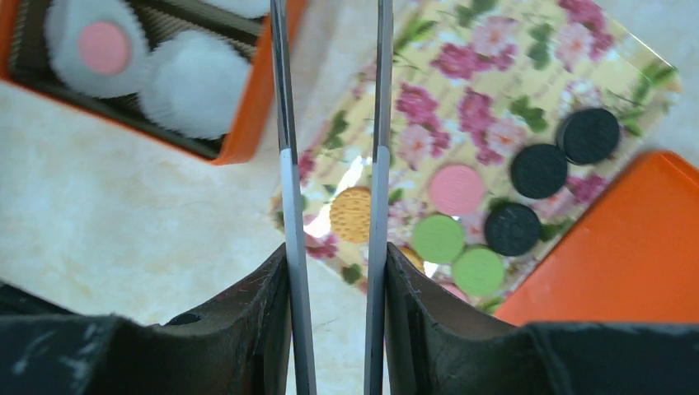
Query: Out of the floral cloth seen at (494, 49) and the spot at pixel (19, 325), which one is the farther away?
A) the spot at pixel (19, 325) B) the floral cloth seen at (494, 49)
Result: B)
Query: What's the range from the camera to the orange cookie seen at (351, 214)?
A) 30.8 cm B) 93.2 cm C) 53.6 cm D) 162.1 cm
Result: A)
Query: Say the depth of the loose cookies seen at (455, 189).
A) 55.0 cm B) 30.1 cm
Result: B)
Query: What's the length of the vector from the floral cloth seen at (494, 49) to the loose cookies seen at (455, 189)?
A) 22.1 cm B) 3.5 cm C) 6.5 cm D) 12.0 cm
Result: D)
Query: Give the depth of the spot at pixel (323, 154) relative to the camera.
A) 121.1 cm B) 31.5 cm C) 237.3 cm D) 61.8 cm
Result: B)
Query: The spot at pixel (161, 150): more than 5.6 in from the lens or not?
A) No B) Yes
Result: B)
